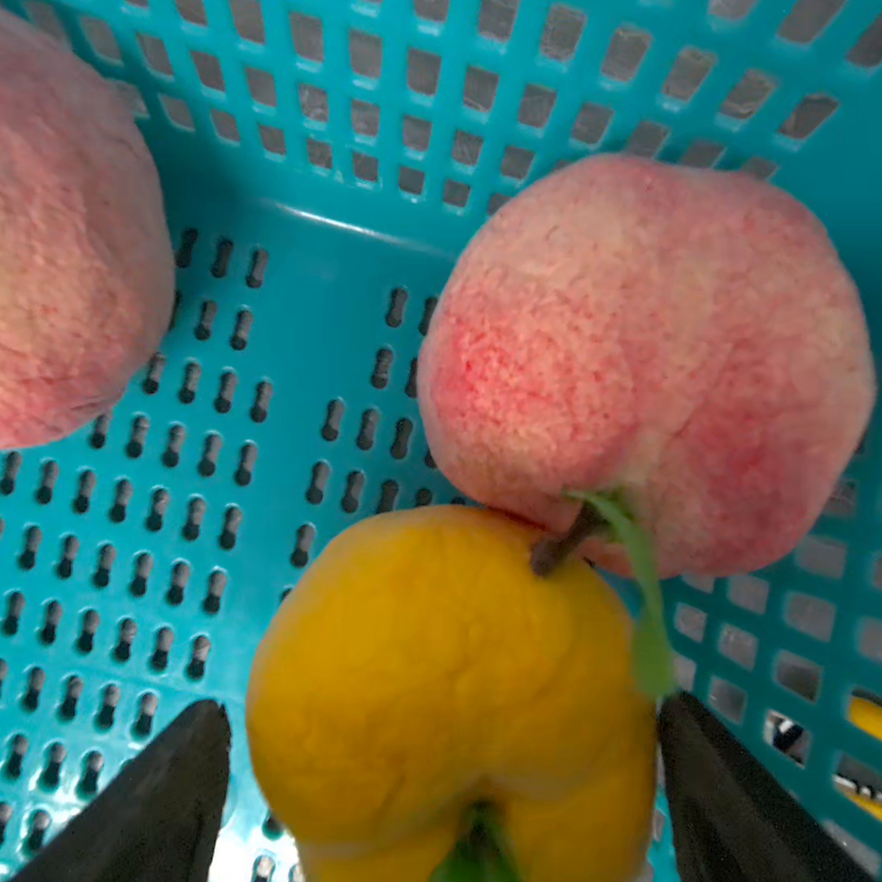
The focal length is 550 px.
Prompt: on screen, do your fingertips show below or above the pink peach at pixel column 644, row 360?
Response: In the 2D image, the fingertips are below the pink peach at pixel column 644, row 360.

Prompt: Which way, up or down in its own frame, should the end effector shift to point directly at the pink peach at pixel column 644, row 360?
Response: For pointing at the pink peach at pixel column 644, row 360, the required vertical shift in gripper coordinates is up.

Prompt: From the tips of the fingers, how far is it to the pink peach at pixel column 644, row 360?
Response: Something like 0.069 meters.

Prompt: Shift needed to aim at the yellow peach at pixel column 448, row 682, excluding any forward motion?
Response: Adjust 0.001 meters to the right and 0.025 meters up.

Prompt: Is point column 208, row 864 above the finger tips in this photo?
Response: No.

